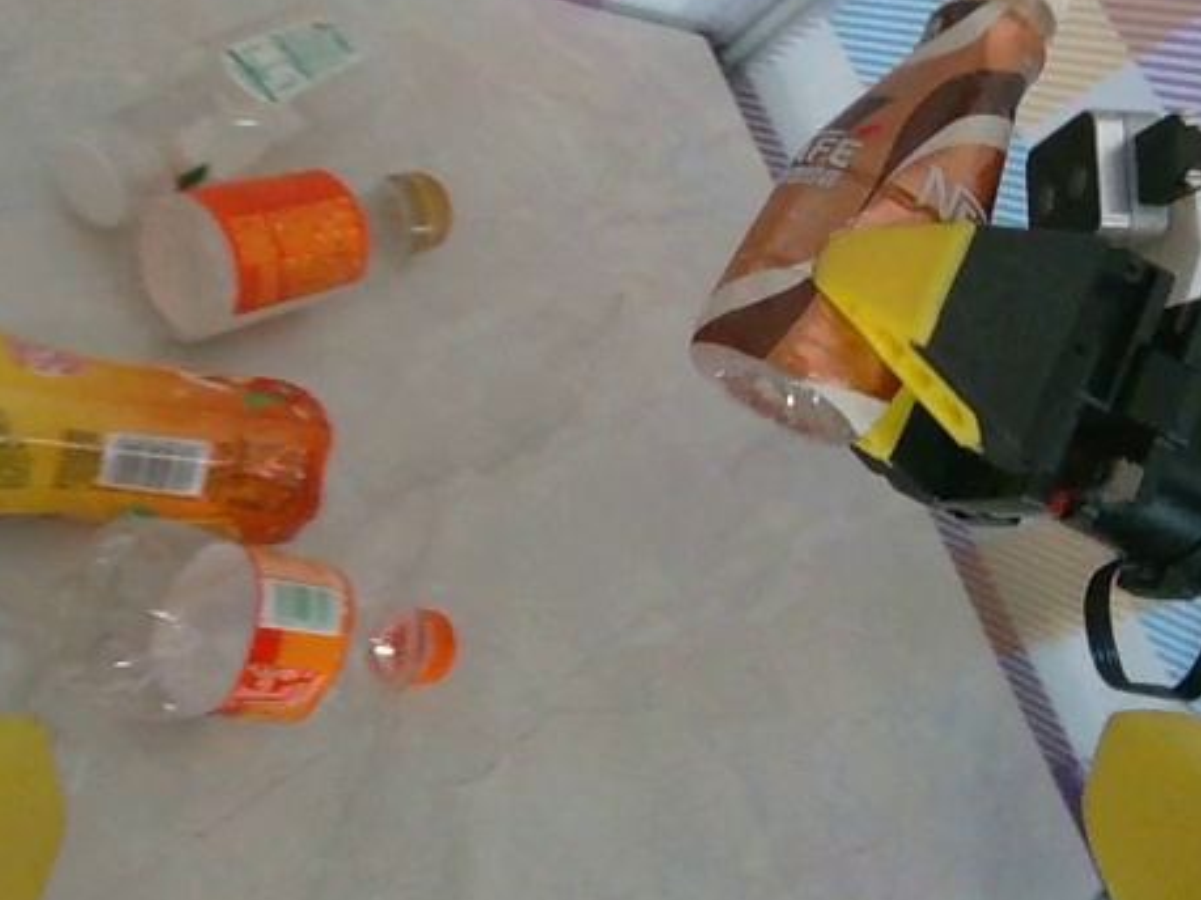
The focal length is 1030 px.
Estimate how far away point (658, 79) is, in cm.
78.2
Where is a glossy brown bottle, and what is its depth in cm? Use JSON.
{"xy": [872, 168], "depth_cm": 28.7}
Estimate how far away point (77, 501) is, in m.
0.332
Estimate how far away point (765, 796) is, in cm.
52.6
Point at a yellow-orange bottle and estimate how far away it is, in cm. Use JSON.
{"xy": [108, 443], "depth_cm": 33.2}
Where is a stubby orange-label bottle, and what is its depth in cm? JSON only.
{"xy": [265, 247], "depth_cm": 40.2}
